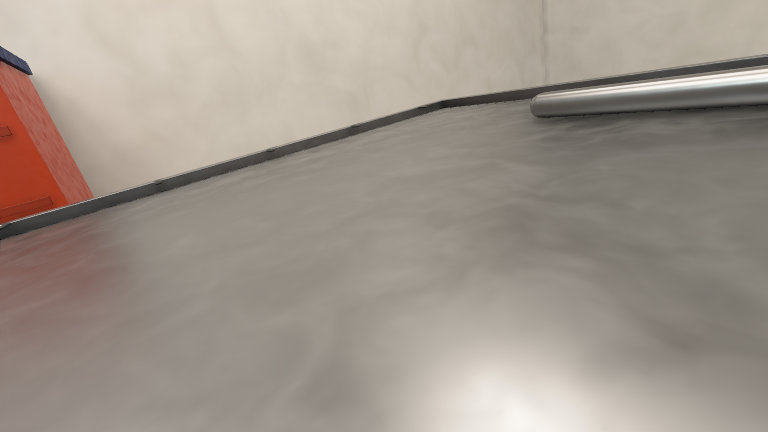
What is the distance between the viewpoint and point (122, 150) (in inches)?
90.55

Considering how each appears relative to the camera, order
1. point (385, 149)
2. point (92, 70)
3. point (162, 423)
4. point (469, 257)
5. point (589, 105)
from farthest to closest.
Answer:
point (92, 70), point (385, 149), point (589, 105), point (469, 257), point (162, 423)

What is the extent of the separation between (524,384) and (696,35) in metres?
4.737

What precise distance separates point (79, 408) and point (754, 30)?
4.766 meters

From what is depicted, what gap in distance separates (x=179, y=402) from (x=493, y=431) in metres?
0.129

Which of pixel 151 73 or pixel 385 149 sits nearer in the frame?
pixel 385 149

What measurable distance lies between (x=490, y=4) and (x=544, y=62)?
1237 mm

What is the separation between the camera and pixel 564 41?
429.4 cm

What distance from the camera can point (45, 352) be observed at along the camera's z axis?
0.685 ft

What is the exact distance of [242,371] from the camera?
0.155 meters

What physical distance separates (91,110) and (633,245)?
2.912m

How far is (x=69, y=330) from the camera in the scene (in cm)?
22.9

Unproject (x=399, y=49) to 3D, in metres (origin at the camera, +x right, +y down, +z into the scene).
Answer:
(0.152, -1.628, 3.328)

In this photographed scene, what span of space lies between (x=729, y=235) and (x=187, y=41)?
297.4cm

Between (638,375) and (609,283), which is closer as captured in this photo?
(638,375)

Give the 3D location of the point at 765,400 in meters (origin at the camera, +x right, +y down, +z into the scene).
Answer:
(0.109, 0.053, 0.097)

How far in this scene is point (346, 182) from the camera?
17.72 inches

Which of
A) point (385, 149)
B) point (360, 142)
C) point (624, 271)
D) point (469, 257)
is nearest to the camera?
point (624, 271)

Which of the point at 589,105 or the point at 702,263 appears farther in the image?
the point at 589,105

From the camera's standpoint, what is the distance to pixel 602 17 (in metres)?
3.877

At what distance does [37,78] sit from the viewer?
6.631ft

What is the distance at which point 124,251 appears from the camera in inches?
14.75

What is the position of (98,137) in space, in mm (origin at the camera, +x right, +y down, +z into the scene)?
(-1863, -512, 2220)
